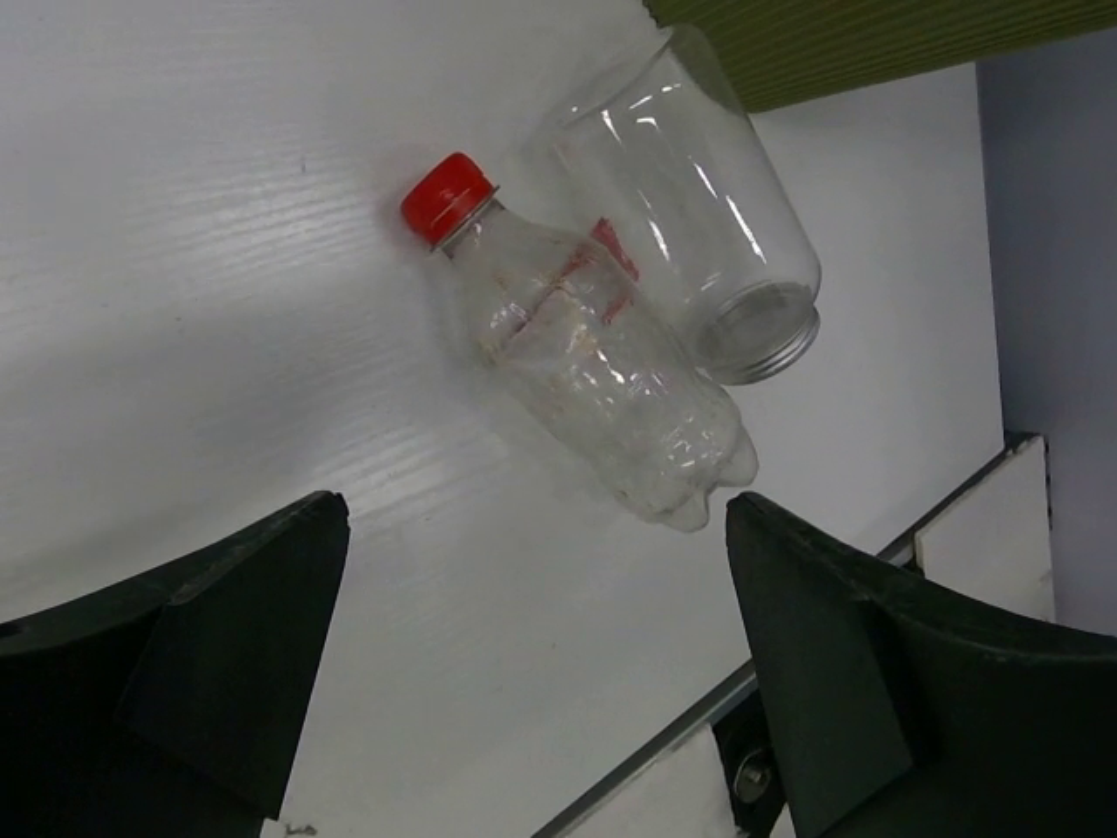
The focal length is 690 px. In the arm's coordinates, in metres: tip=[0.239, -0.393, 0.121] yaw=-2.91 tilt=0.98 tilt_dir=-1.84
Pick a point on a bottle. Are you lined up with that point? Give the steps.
Bottle: at (564, 327)
Spot straight below the gripper: (367, 457)
Error right in the image ≈ 0.058 m
Error up in the image ≈ 0.044 m
Image right, in the arm's axes = (cos(yaw), sin(yaw)) = (cos(-2.91), sin(-2.91)) = (-0.973, -0.230)
Image up, in the arm's axes = (-sin(yaw), cos(yaw)) = (0.230, -0.973)
Move = error right × image right + error up × image up = 0.058 × (-0.973, -0.230) + 0.044 × (0.230, -0.973) = (-0.046, -0.056) m
New position = tip + move = (0.239, -0.393) + (-0.046, -0.056) = (0.193, -0.449) m
Distance to move = √((-0.046)² + (-0.056)²) = 0.072 m
Lined up (within 0.02 m)? 0.072 ≥ 0.02, so no
